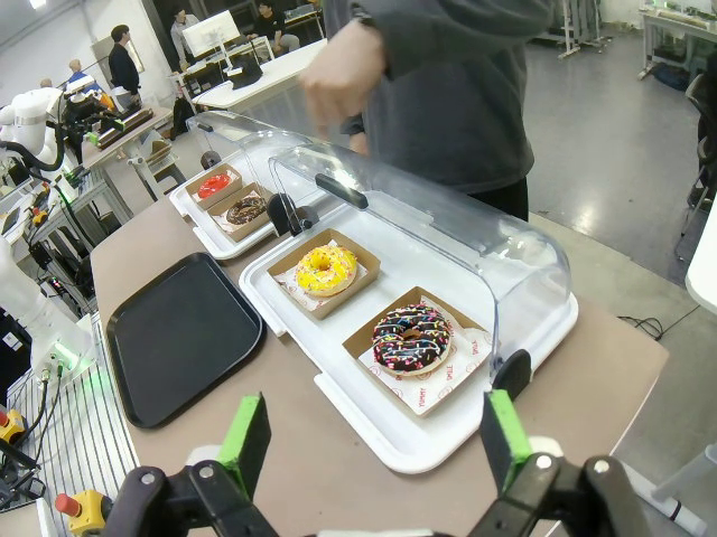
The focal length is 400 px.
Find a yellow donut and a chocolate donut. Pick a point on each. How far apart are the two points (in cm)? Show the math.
Yellow donut: pixel (327, 269), depth ≈ 60.4 cm
Chocolate donut: pixel (411, 338), depth ≈ 45.6 cm
Offset across the image ≈ 13.5 cm
Depth offset = 60.4 - 45.6 = 14.8 cm
Distance = sqrt(offset across the image^2 + depth offset^2) = sqrt(13.5^2 + 14.8^2) = 20.0 cm
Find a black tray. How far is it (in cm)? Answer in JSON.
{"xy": [187, 329], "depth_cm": 63.6}
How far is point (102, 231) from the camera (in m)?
2.38
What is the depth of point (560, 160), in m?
2.06
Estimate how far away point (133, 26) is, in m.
4.25
